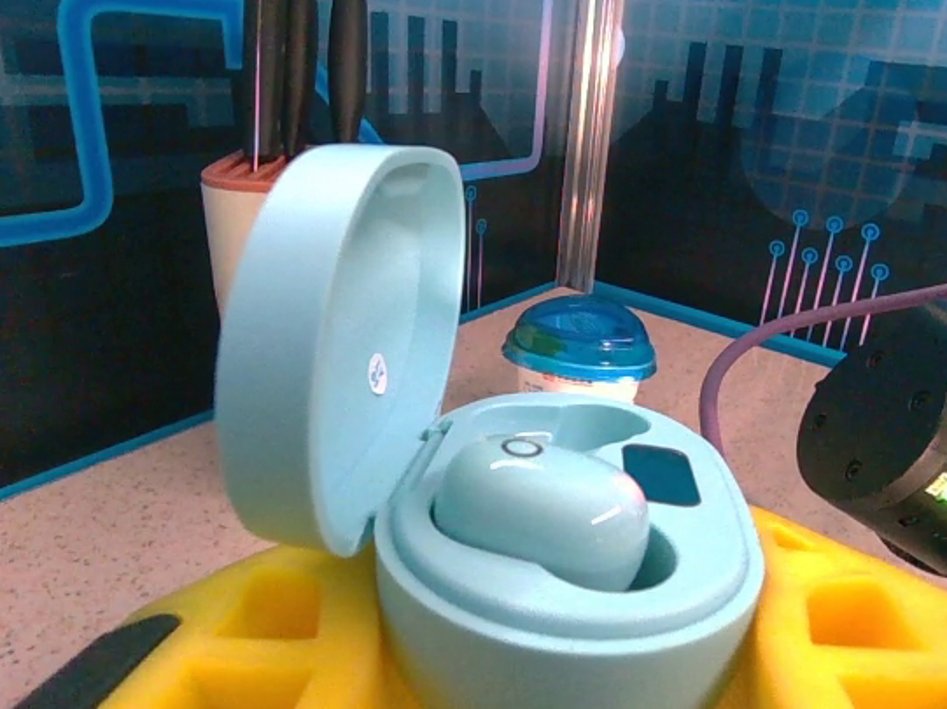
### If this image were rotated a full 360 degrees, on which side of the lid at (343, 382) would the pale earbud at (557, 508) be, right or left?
Right.

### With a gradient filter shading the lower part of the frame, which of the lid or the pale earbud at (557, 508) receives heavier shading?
The pale earbud.

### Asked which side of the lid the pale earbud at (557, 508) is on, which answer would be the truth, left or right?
Right.

